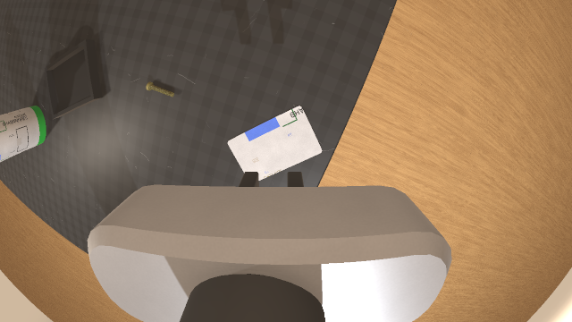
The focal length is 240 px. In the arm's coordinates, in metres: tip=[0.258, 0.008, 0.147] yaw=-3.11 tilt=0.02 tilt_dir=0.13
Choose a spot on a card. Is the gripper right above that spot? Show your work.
Card: at (276, 144)
Going straight down, the gripper lands at: (280, 144)
Error right in the image ≈ -0.004 m
Error up in the image ≈ 0.000 m
Image right, in the arm's axes = (cos(yaw), sin(yaw)) = (cos(-3.11), sin(-3.11)) = (-1.000, -0.032)
Image up, in the arm's axes = (-sin(yaw), cos(yaw)) = (0.032, -1.000)
Move = error right · image right + error up · image up = -0.004 · (-1.000, -0.032) + 0.000 · (0.032, -1.000) = (0.004, 0.000) m
New position = tip + move = (0.258, 0.008) + (0.004, 0.000) = (0.262, 0.008) m
Length of the move = √(0.004² + 0.000²) = 0.004 m
Lined up (within 0.02 m)? 0.004 < 0.02, so yes
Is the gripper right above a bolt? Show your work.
Bolt: at (159, 89)
Going straight down, the gripper lands at: (280, 144)
Error right in the image ≈ -0.128 m
Error up in the image ≈ 0.064 m
Image right, in the arm's axes = (cos(yaw), sin(yaw)) = (cos(-3.11), sin(-3.11)) = (-1.000, -0.032)
Image up, in the arm's axes = (-sin(yaw), cos(yaw)) = (0.032, -1.000)
Move = error right · image right + error up · image up = -0.128 · (-1.000, -0.032) + 0.064 · (0.032, -1.000) = (0.130, -0.060) m
New position = tip + move = (0.258, 0.008) + (0.130, -0.060) = (0.388, -0.052) m
Length of the move = √(0.130² + (-0.060)²) = 0.143 m
Lined up (within 0.02 m)? 0.143 ≥ 0.02, so no
